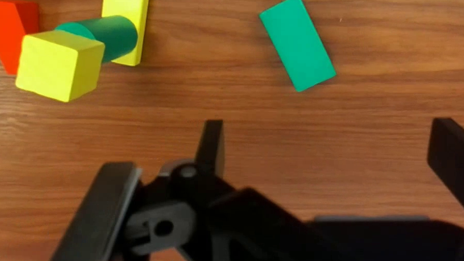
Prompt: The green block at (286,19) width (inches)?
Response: Something like 1.1 in.

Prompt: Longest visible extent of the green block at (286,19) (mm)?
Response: Roughly 58 mm.

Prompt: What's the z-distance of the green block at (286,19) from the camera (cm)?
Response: Roughly 24.6 cm.

